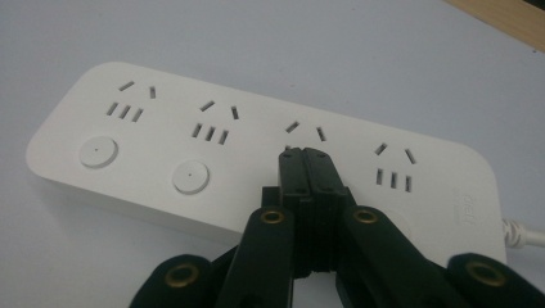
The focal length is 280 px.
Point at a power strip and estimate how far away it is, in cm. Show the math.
Position in the image: (157, 141)
Edges: (45, 120), (502, 232)
Size in the image = sqrt((502 - 45)**2 + (232 - 120)**2) = 471 px
Real size ~ 20.0 cm
Depth = focal length * real size / size in the image = 280 * 20.0 / 471 = 11.9 cm
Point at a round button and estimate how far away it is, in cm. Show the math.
Position in the image: (192, 176)
Edges: (178, 189), (204, 164)
Size in the image = sqrt((204 - 178)**2 + (189 - 164)**2) = 36 px
Real size ~ 1.4 cm
Depth = focal length * real size / size in the image = 280 * 1.4 / 36 = 10.9 cm
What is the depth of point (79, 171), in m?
0.114
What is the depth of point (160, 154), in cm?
12.0
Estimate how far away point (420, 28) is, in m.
0.216
